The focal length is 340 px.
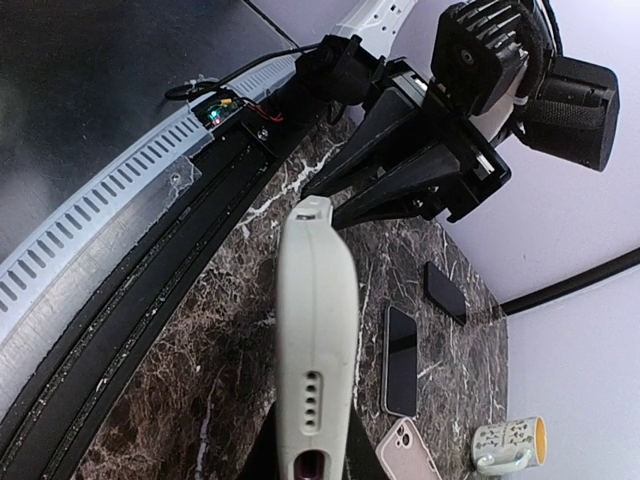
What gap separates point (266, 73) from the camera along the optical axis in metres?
0.477

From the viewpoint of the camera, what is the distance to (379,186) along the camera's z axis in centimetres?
16.8

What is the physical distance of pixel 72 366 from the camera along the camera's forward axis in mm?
188

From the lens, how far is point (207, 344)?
0.877ft

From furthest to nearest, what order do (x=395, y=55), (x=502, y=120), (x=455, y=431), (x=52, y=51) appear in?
(x=395, y=55), (x=455, y=431), (x=52, y=51), (x=502, y=120)

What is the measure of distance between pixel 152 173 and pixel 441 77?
0.255m

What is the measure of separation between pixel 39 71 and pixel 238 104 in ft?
0.803

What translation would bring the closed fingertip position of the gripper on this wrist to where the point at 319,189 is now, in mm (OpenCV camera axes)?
(4, -79, 84)

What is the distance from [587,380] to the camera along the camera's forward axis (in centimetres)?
53.7

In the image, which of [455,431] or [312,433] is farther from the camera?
[455,431]

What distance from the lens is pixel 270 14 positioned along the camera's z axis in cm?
56.3

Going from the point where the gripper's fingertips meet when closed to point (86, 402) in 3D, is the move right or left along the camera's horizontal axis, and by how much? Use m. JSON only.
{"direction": "left", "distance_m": 0.155}

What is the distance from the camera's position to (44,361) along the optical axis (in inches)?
6.87

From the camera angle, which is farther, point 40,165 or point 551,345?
point 551,345

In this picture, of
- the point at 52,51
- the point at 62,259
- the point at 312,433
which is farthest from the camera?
the point at 52,51

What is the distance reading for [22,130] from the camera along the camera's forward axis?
0.209 meters

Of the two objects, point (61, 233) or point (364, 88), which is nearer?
point (61, 233)

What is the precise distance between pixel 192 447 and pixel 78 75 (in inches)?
14.06

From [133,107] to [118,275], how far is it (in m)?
0.175

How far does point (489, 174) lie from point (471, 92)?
59 millimetres

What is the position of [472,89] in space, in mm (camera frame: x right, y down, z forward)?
(70, -66, 128)

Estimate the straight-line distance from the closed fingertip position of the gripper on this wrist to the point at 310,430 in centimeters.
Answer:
5.0

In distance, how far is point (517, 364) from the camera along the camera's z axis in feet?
2.336

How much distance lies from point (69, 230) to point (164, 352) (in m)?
0.121

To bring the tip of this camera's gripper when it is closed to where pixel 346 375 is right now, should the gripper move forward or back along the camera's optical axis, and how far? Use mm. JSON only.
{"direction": "back", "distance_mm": 47}

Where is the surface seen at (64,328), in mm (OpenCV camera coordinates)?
(-173, 62, 192)

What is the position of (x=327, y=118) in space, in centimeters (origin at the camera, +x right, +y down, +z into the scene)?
(2.8, -20.1, 54.0)
